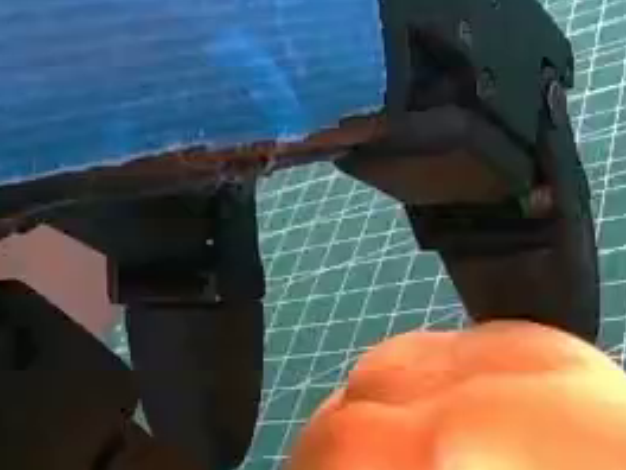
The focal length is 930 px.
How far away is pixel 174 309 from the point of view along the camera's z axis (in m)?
0.133

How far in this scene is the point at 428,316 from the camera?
21.9 cm

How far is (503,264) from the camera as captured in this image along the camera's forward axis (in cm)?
13.0

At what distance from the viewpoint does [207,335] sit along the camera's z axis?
0.133 metres
